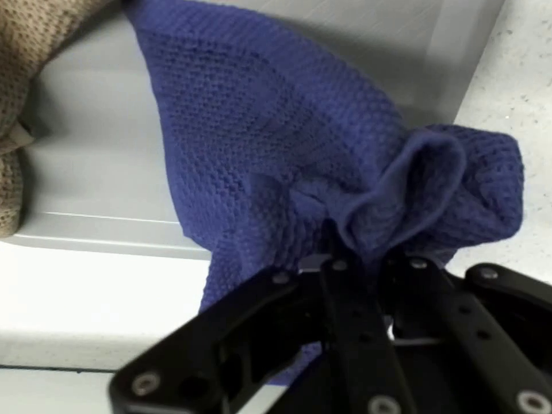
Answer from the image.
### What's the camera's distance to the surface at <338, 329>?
9 centimetres.

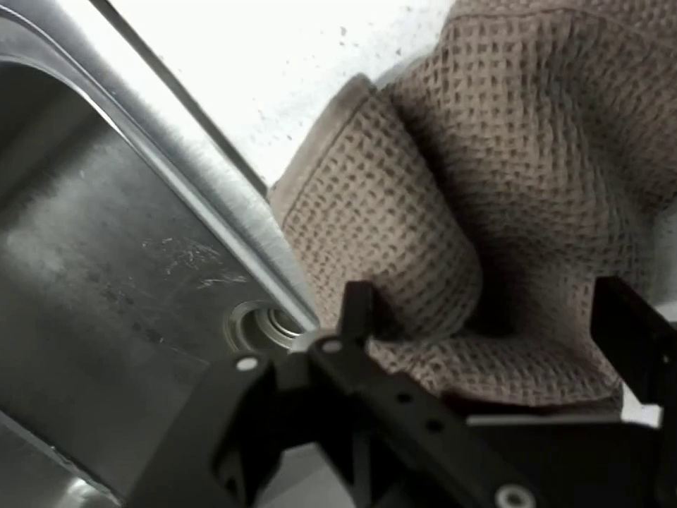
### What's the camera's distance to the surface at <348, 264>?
16 centimetres.

